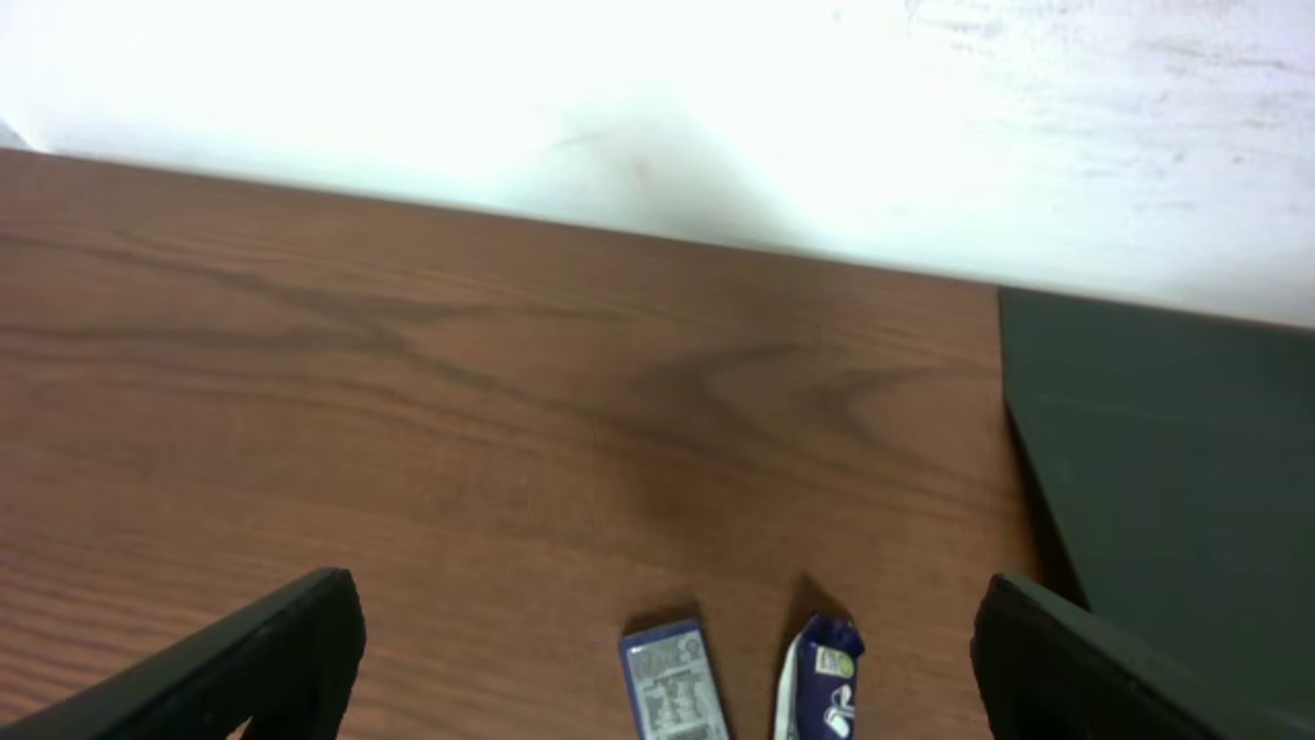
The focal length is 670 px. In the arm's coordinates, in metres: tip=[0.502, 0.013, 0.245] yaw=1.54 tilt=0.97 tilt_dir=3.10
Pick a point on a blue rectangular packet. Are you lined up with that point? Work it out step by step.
Blue rectangular packet: pixel (818, 671)
Where the gripper would land if it went straight down: (648, 700)
Error right in the image ≈ 0.076 m
Error up in the image ≈ 0.011 m
Image right, in the arm's axes = (cos(yaw), sin(yaw)) = (cos(1.54), sin(1.54)) = (0.031, 1.000)
Image up, in the arm's axes = (-sin(yaw), cos(yaw)) = (-1.000, 0.031)
Move = error right · image right + error up · image up = 0.076 · (0.031, 1.000) + 0.011 · (-1.000, 0.031) = (-0.009, 0.076) m
Target = tip + move = (0.502, 0.013) + (-0.009, 0.076) = (0.493, 0.089) m
Length of the move = √((-0.009)² + 0.076²) = 0.077 m
Lined up (within 0.02 m)? 0.077 ≥ 0.02, so no
